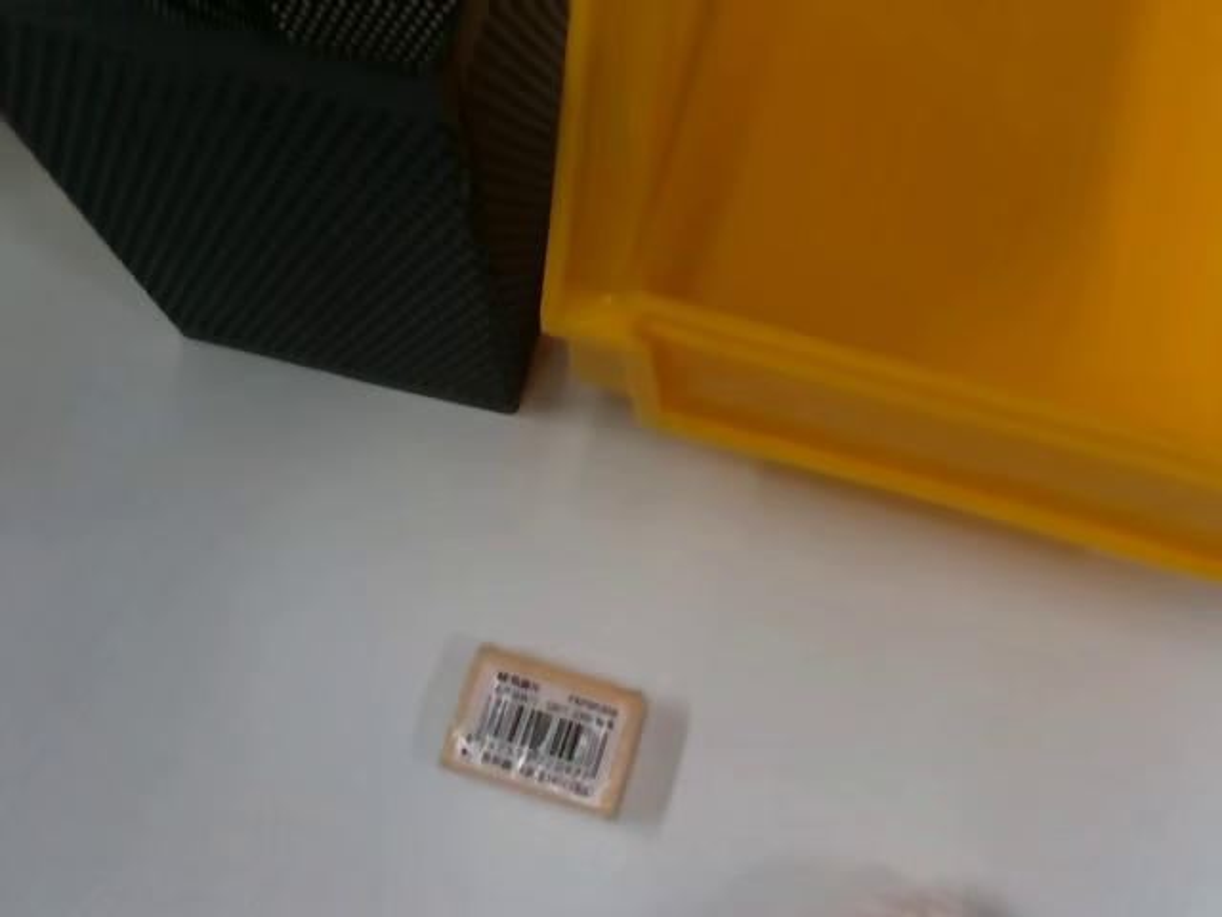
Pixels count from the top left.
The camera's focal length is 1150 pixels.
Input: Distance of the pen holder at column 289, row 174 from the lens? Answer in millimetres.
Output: 163 millimetres.
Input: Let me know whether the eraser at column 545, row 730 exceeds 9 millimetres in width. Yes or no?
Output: yes
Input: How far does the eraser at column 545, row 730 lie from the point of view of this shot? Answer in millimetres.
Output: Its depth is about 203 millimetres.
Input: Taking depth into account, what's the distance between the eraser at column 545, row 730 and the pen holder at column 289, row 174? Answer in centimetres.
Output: 10.2 centimetres or so.
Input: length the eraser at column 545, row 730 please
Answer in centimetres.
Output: Looks like 3.2 centimetres.
